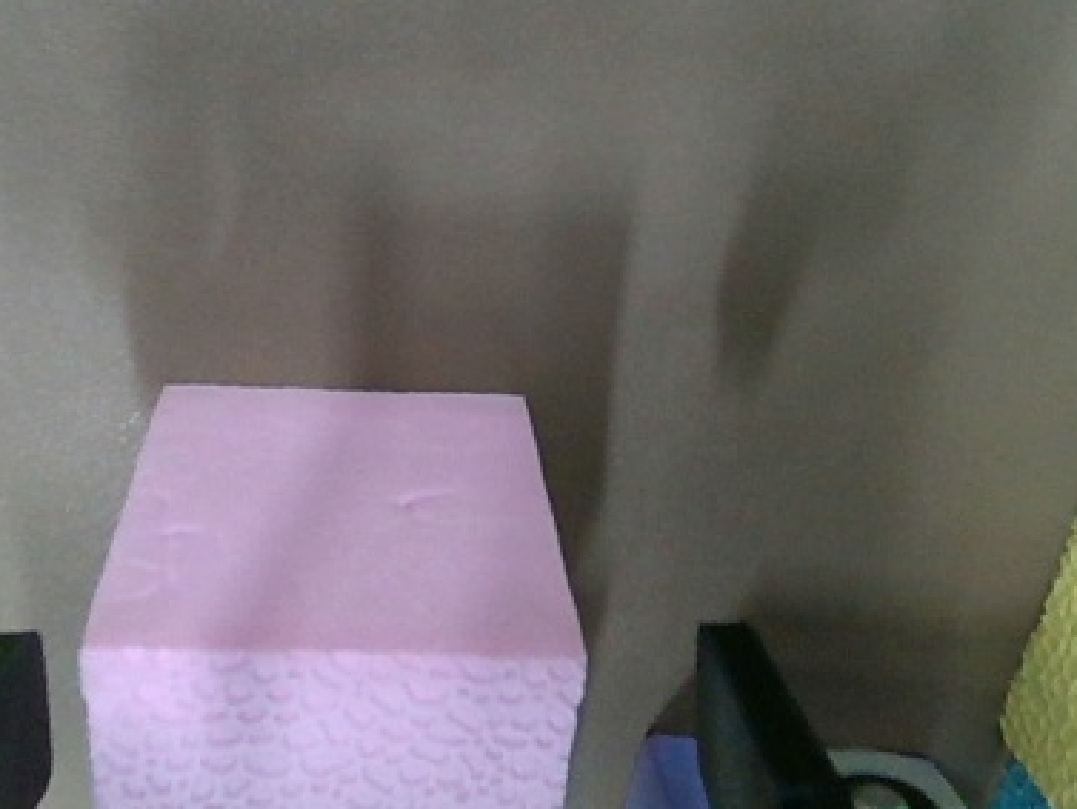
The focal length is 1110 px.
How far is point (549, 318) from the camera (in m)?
0.180
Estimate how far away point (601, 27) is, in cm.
16.5
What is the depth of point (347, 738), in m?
0.129
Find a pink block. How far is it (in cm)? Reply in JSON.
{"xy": [332, 653], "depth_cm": 12.5}
